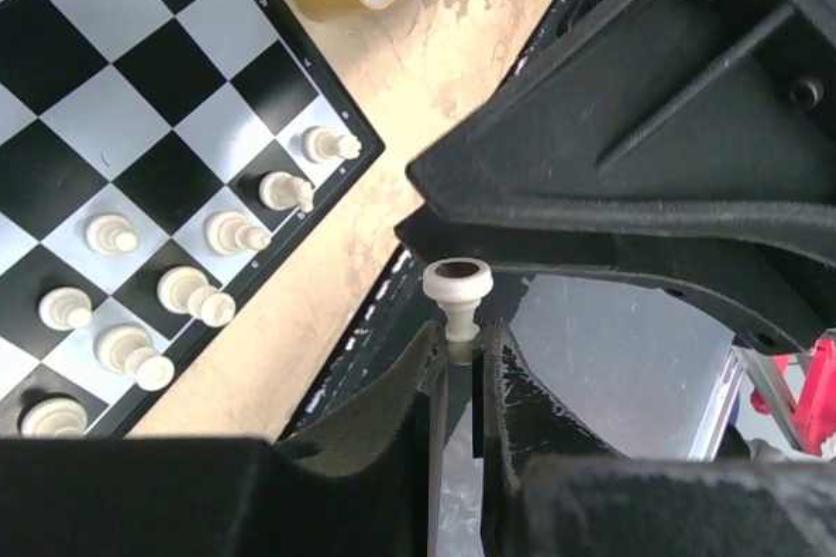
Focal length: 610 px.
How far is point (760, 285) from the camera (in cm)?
16.9
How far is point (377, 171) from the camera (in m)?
0.342
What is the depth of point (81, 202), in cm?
22.3
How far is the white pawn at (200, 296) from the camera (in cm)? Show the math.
Actual span ≈ 3.1 cm
Opposite edges: (159, 281), (234, 309)
Span in pixels = √((234 - 159)² + (309 - 281)²) = 80 px
Distance = focal length × actual span / span in pixels = 610 × 3.1 / 80 = 23.6 cm
